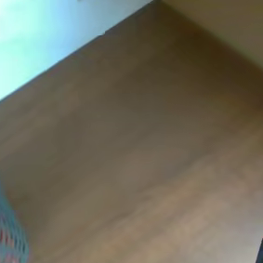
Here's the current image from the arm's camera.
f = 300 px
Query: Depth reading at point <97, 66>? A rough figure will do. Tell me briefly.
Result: 30 in.
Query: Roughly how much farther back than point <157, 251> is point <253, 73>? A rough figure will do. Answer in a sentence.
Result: My estimate is 7 in.
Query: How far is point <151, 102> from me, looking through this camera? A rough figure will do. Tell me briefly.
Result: 27 in.
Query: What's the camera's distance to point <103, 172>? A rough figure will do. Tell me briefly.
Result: Roughly 24 in.
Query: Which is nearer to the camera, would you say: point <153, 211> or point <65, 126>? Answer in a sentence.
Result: Point <153, 211> is closer to the camera.
